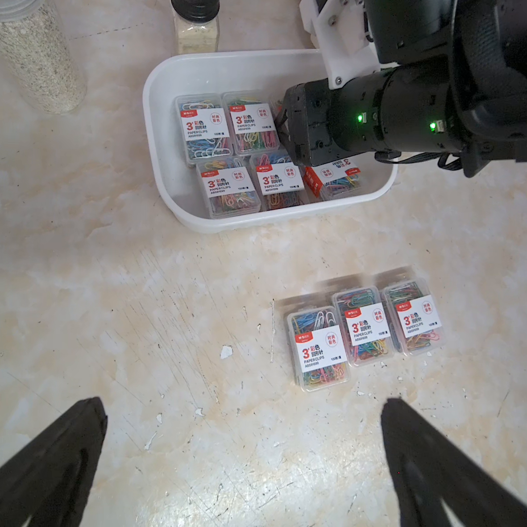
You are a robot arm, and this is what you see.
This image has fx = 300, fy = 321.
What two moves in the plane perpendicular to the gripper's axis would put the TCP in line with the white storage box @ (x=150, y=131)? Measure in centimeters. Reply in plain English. The sideways and vertical offset from the gripper's axis to the white storage box @ (x=150, y=131) is 7 cm left and 6 cm up.
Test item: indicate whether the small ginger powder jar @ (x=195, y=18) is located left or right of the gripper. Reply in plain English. Relative to my fingers, the small ginger powder jar @ (x=195, y=18) is on my left.
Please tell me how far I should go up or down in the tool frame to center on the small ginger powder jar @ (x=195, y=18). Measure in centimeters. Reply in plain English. The up/down move of the end effector in its own frame that lines it up with the small ginger powder jar @ (x=195, y=18) is 14 cm up.
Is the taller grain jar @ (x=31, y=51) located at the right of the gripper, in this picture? nope
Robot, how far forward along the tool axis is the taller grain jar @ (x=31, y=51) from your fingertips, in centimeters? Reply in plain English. To be level with the taller grain jar @ (x=31, y=51), the gripper must still advance 23 cm.
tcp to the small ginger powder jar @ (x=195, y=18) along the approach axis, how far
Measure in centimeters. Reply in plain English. The fingertips would draw even with the small ginger powder jar @ (x=195, y=18) after a forward move of 25 cm.
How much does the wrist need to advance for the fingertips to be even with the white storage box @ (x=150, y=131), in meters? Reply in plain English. The forward distance from the fingertips along the approach axis to the white storage box @ (x=150, y=131) is 0.21 m.
